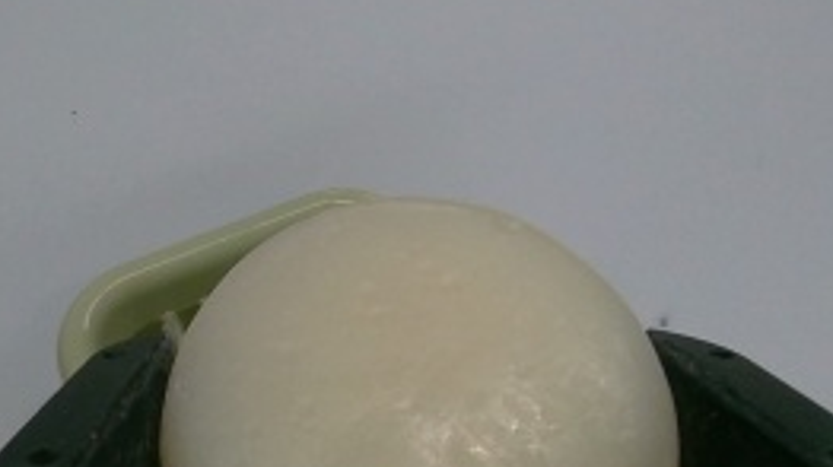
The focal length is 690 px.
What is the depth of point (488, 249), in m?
0.085
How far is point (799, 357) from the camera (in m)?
0.180
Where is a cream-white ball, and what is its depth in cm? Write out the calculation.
Pixel: (424, 436)
Endpoints: (163, 452), (675, 452)
Size in the image = 675 − 163 = 512 px
Real size ≈ 6.0 cm
Distance from the camera = focal length × real size ÷ size in the image = 690 × 6.0 ÷ 512 = 8.1 cm
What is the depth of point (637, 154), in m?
0.212
